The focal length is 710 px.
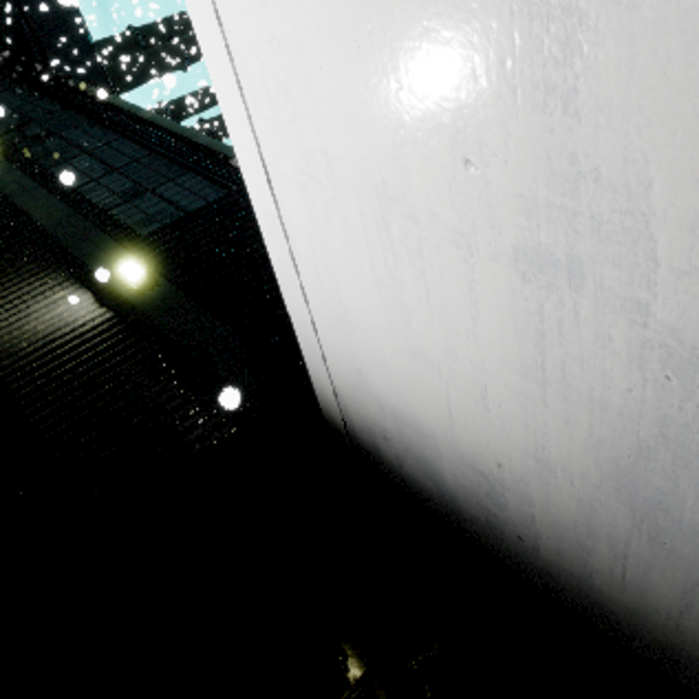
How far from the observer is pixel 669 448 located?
221cm

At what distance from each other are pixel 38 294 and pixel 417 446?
20.5 ft

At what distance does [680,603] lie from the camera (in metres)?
2.63

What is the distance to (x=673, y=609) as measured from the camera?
269 cm

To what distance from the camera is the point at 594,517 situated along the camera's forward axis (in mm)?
2797

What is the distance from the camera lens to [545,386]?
8.47 feet

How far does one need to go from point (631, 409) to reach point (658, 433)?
0.11 metres

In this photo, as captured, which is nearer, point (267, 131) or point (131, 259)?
point (267, 131)

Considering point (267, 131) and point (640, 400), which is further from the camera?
point (267, 131)

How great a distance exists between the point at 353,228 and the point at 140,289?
549cm

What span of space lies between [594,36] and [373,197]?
128cm

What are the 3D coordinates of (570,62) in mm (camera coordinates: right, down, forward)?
(560, -720, 1748)

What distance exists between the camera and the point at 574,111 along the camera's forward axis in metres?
1.82

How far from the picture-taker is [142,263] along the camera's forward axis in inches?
339

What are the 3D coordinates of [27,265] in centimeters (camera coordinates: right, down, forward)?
(-396, -103, 916)

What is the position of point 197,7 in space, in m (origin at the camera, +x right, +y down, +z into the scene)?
(-0.64, -1.47, 3.13)

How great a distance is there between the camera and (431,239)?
267 cm

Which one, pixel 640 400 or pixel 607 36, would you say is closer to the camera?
pixel 607 36

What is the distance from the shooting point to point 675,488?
90.2 inches

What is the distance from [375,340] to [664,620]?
1.80 m

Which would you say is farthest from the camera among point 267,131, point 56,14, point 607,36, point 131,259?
point 56,14

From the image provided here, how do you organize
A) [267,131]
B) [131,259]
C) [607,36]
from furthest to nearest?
[131,259]
[267,131]
[607,36]

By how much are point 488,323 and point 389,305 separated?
0.67 m
